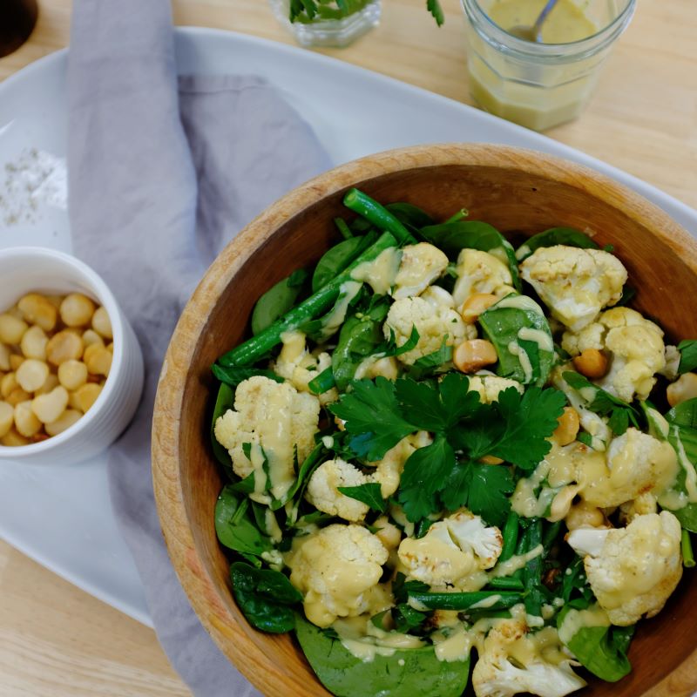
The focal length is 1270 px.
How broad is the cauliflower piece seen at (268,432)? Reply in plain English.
The cauliflower piece seen at (268,432): about 41 millimeters.
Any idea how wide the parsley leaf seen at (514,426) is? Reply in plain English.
roughly 33 millimeters
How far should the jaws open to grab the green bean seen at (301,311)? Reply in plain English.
It's about 8 millimeters across.
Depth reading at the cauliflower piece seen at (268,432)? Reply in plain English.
Approximately 526 millimeters.
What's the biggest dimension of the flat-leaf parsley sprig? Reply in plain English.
It measures roughly 91 millimeters.
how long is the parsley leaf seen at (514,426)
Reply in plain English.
It measures roughly 48 millimeters.
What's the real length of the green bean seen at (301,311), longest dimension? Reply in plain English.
My estimate is 93 millimeters.
